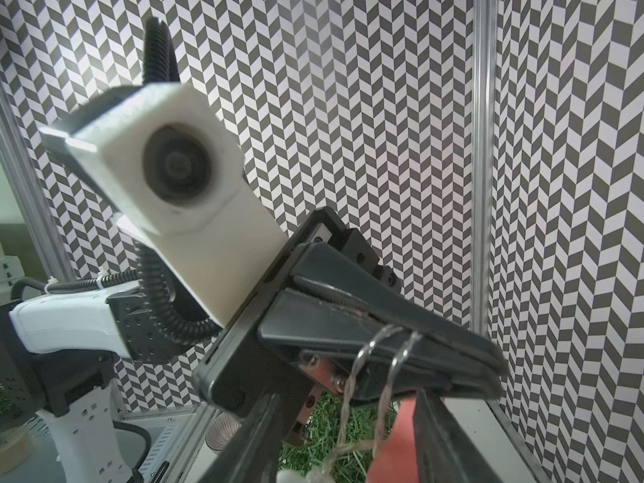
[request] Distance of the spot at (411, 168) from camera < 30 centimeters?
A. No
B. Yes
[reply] A
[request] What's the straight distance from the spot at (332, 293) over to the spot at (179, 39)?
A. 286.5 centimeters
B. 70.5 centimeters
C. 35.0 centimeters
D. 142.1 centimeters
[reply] B
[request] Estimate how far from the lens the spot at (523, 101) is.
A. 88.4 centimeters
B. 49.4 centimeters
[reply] B
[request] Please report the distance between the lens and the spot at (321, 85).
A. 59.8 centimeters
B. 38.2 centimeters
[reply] A
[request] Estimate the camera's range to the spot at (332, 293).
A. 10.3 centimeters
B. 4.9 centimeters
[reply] A
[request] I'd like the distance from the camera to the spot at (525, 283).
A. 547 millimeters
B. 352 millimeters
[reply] A
